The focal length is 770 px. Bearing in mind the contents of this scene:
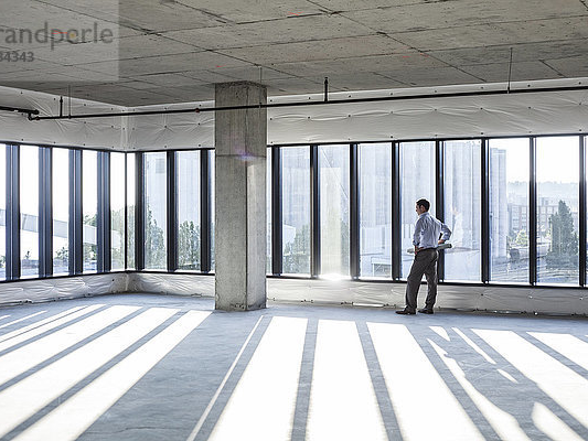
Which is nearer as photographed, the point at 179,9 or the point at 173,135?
the point at 179,9

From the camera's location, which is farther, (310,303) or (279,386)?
(310,303)

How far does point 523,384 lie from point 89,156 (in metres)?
9.47

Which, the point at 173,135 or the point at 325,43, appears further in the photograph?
the point at 173,135

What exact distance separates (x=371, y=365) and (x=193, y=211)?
711 centimetres

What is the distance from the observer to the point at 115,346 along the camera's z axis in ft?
28.6

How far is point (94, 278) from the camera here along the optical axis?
46.1 ft

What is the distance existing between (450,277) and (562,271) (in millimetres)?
1667

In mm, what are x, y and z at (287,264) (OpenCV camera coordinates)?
(-116, 760, 13359)

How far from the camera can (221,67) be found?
410 inches

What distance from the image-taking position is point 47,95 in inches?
511

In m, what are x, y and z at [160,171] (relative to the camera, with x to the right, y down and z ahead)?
(-2.53, -0.93, 14.49)

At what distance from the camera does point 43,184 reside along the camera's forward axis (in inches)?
514

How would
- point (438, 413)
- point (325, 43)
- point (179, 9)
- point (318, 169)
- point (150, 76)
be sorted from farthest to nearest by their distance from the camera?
point (318, 169) → point (150, 76) → point (325, 43) → point (179, 9) → point (438, 413)

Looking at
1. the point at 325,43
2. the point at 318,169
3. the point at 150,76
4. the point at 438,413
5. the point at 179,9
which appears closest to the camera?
the point at 438,413

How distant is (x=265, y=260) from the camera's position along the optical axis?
12.2m

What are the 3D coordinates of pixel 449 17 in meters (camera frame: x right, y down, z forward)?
(1.55, -2.02, 7.64)

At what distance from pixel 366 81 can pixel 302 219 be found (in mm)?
2901

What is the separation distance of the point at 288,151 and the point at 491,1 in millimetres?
6526

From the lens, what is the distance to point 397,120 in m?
12.4

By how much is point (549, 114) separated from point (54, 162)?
819 cm

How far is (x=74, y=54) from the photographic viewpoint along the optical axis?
9.49 m

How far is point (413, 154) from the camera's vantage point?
40.8 feet
